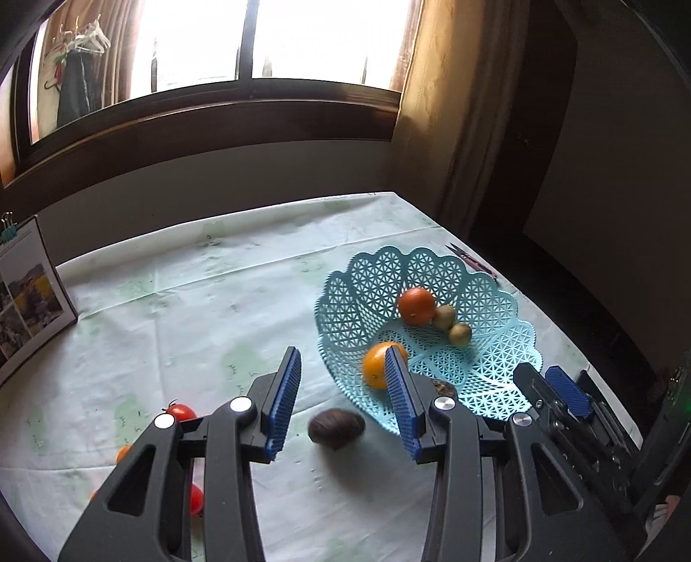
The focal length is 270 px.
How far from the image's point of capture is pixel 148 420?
0.16 metres

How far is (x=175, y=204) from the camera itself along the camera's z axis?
542mm

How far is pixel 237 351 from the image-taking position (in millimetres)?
231

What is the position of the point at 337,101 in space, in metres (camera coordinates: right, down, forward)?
(-0.015, -0.510, 0.609)

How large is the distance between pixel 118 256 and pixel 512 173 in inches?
72.40

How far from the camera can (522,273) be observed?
1607mm

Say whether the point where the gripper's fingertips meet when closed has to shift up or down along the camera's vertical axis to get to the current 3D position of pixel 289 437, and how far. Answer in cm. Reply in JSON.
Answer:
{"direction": "down", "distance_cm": 8.3}

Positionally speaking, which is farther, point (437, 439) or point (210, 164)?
point (210, 164)

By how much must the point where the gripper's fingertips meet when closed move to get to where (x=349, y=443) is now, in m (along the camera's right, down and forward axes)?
(0.005, 0.089, 0.053)

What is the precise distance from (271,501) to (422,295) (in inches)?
9.14

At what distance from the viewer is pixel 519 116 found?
1001 millimetres

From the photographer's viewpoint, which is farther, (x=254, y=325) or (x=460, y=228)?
(x=460, y=228)

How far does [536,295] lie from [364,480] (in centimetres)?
182.6

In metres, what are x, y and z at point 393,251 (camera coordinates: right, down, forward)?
(0.056, -0.038, 0.288)

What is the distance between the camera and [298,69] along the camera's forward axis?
1.895 ft

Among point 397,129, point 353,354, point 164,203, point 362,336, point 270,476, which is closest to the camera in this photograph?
point 270,476

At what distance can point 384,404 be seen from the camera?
199 mm

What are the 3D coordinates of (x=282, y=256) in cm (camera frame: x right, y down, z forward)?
(-7.9, -3.9, 34.0)

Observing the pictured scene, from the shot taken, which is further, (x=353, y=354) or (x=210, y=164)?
(x=210, y=164)

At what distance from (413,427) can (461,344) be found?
21.2 centimetres

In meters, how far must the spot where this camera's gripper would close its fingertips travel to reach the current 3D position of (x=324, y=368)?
0.11

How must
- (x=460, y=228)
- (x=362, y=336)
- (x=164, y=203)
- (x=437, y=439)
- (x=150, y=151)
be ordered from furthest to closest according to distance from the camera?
(x=460, y=228) > (x=164, y=203) > (x=150, y=151) > (x=362, y=336) > (x=437, y=439)

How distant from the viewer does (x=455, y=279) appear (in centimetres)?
29.2

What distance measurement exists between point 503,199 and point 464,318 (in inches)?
62.26

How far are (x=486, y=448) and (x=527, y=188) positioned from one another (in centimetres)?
214.5

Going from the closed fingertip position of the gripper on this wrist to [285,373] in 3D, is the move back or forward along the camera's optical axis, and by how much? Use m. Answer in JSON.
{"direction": "back", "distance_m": 0.033}

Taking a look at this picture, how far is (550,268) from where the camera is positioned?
1755 millimetres
